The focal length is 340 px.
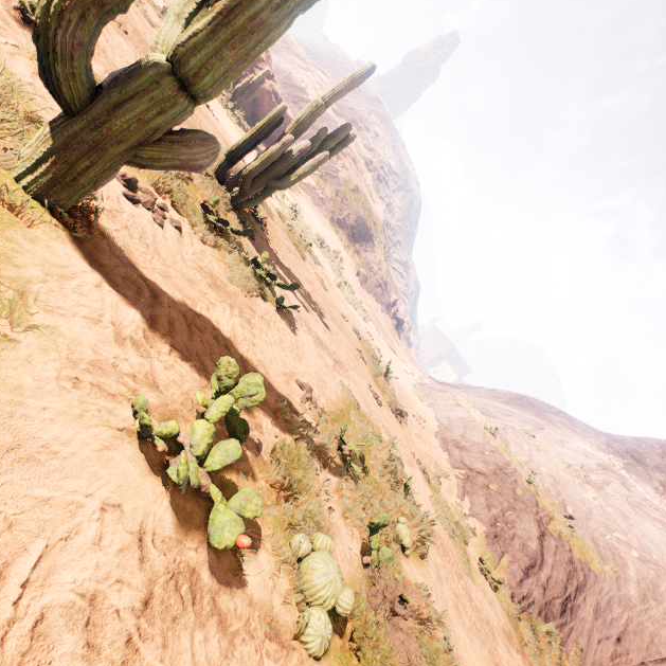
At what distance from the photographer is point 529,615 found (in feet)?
30.8

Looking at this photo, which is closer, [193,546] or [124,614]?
[124,614]

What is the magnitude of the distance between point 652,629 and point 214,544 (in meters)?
17.8

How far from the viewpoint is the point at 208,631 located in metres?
1.61

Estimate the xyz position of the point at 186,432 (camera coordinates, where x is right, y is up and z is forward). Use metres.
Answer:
(-0.98, -0.67, 2.26)

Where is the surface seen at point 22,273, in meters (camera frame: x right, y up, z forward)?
(-1.69, 0.32, 1.83)

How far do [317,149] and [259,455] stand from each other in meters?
6.72

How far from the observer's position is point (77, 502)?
4.65 feet

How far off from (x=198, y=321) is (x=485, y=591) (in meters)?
9.01

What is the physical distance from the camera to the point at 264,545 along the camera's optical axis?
2253 mm

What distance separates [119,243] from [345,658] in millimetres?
3611

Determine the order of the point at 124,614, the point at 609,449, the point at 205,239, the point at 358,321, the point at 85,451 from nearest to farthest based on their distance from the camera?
1. the point at 124,614
2. the point at 85,451
3. the point at 205,239
4. the point at 358,321
5. the point at 609,449

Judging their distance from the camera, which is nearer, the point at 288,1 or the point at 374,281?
the point at 288,1

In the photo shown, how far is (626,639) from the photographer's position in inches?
447

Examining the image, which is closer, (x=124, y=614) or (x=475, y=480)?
(x=124, y=614)

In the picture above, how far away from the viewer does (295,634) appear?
2.02 meters

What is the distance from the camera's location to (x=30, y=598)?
115 cm

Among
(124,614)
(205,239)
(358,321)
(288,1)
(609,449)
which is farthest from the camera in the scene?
(609,449)

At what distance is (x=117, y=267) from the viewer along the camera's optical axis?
8.60ft

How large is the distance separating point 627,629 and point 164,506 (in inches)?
675

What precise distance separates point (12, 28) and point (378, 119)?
81.5m

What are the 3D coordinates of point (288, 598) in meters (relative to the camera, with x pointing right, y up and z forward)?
(-0.28, -1.66, 2.12)

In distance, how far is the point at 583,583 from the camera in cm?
1110
